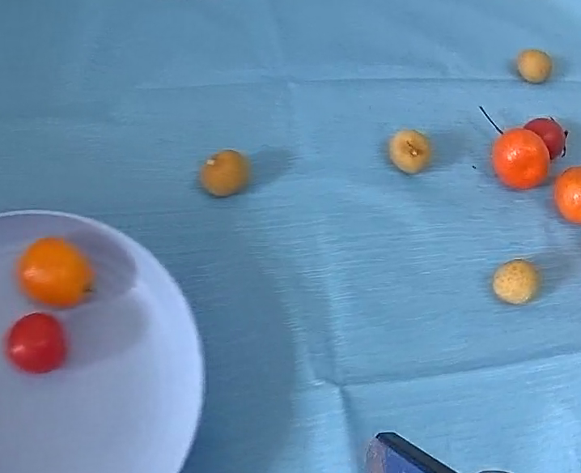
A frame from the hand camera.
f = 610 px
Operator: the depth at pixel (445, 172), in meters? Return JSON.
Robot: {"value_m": 0.368}
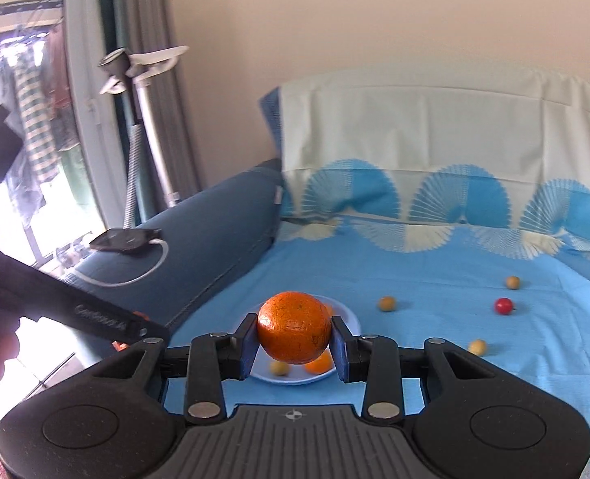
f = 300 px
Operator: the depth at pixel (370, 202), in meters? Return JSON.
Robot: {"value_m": 0.747}
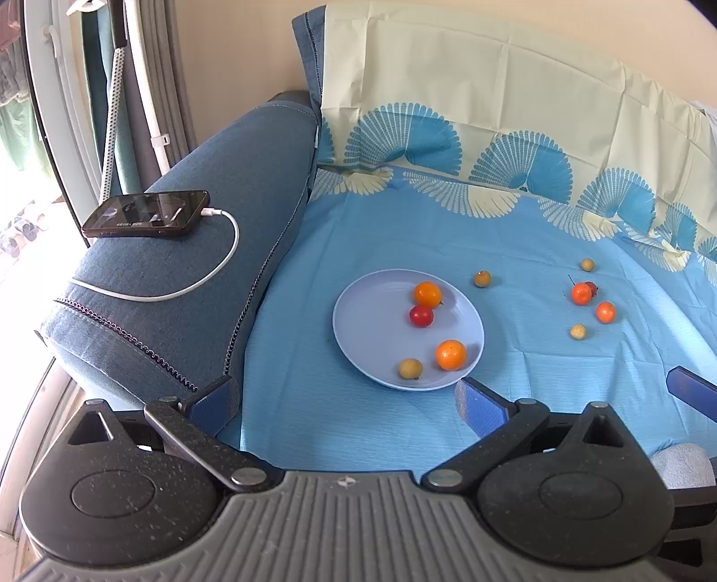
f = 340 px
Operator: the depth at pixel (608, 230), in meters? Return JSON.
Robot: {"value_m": 0.604}
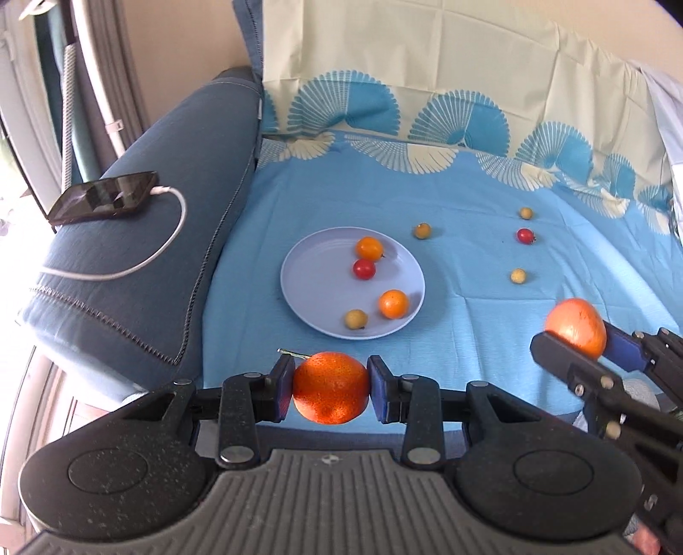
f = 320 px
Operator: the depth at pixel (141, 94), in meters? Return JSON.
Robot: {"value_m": 0.749}
